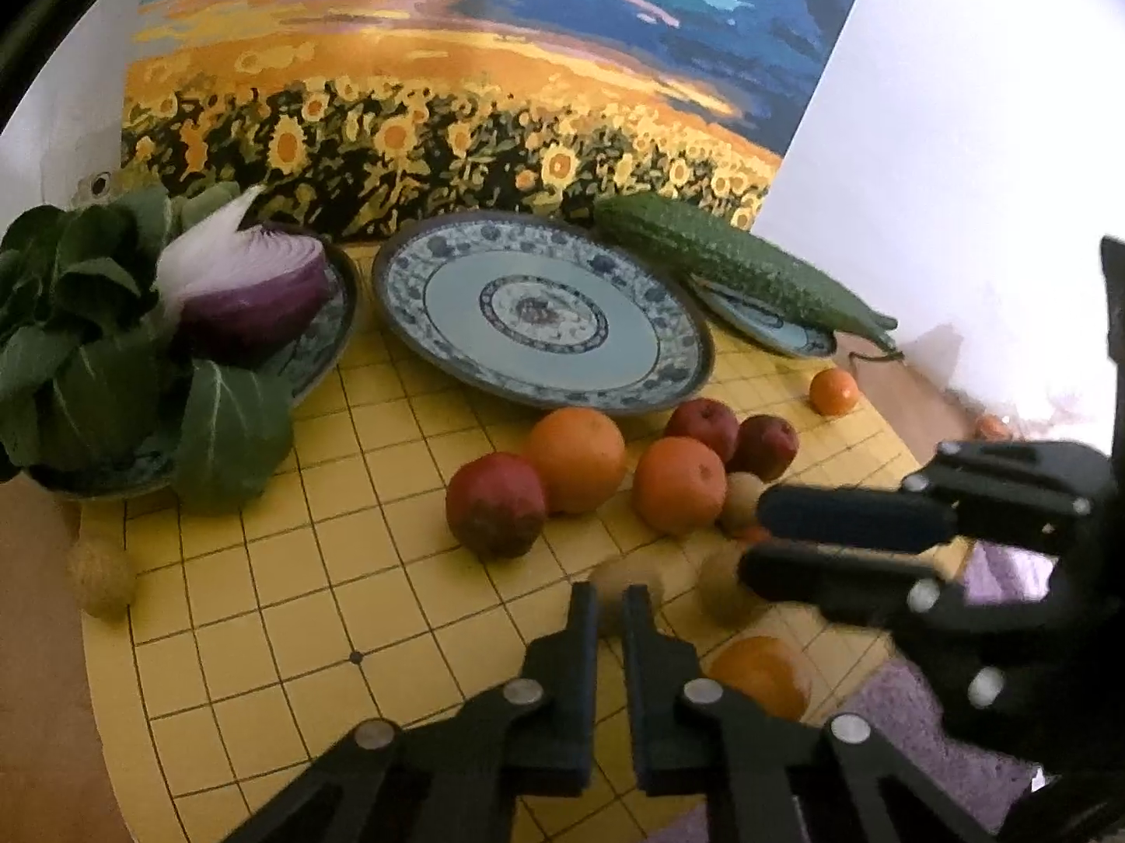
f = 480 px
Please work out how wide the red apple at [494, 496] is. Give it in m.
roughly 0.029 m

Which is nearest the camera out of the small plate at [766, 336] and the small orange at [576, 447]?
the small orange

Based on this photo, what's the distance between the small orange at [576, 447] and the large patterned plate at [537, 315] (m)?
roughly 0.109 m

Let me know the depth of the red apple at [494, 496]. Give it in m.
roughly 0.127 m

